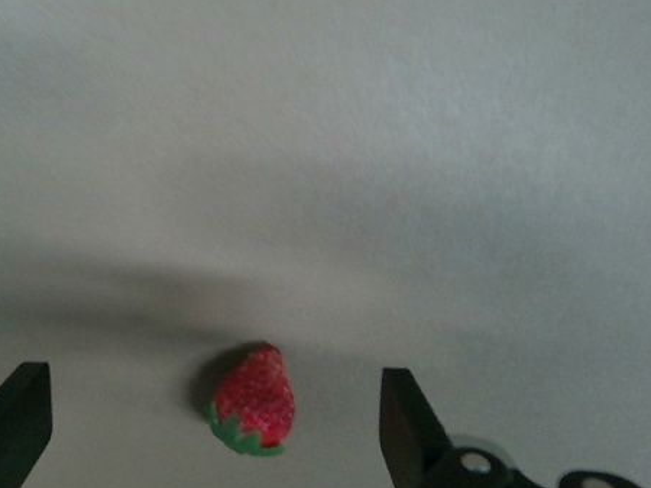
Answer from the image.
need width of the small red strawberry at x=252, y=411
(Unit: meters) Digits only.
0.027

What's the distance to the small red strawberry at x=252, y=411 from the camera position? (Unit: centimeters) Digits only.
19.0

